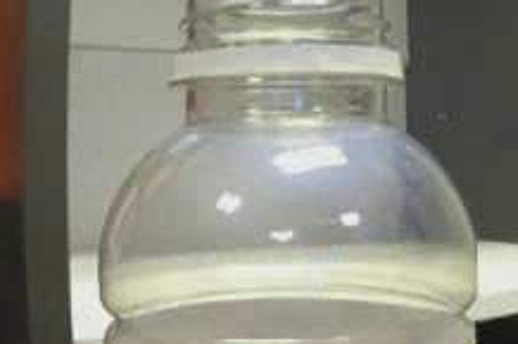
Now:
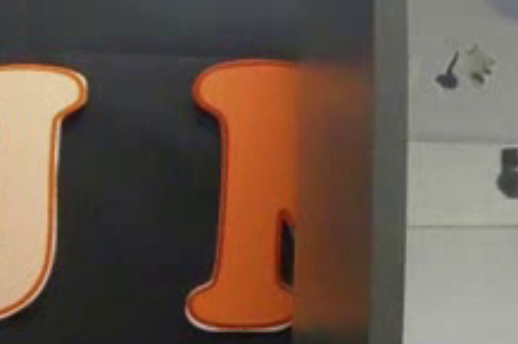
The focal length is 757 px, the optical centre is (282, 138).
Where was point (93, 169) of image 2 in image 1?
out of view
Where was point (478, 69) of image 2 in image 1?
out of view
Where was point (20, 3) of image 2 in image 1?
out of view
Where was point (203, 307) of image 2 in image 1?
out of view
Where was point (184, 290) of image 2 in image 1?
out of view
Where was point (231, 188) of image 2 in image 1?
out of view
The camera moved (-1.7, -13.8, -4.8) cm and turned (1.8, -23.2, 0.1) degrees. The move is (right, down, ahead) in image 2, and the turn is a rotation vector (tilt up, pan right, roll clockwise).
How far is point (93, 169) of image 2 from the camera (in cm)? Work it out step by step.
Same point in image 1: out of view, so can't triangulate
Depth: about 76.1 cm
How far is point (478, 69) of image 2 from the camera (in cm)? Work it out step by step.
Same point in image 1: out of view, so can't triangulate
Depth: about 63.0 cm
